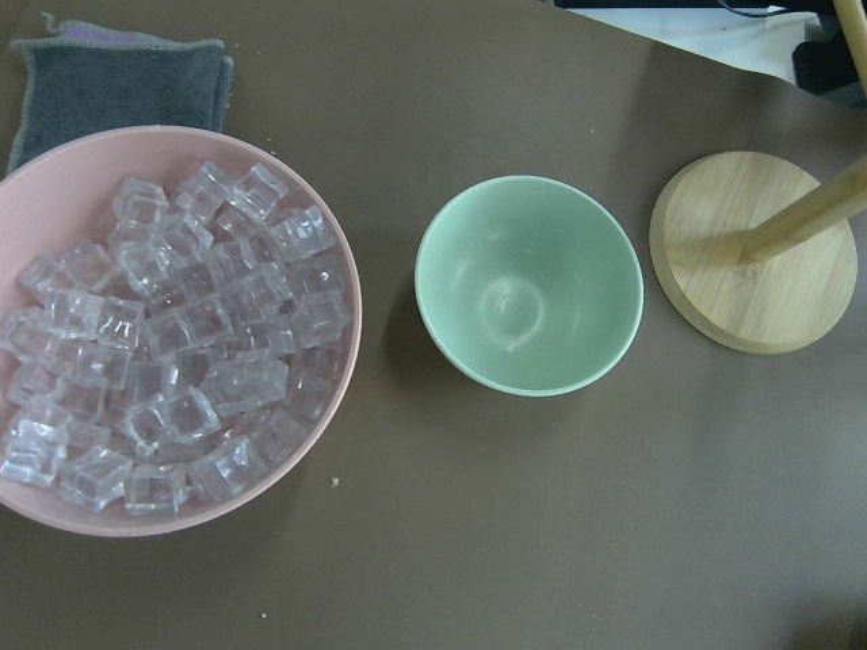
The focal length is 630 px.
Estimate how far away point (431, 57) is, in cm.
45.6
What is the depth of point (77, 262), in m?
0.345
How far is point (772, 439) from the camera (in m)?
0.414
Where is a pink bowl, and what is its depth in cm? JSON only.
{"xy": [56, 199], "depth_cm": 32.5}
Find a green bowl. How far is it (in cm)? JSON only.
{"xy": [531, 290], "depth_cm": 40.6}
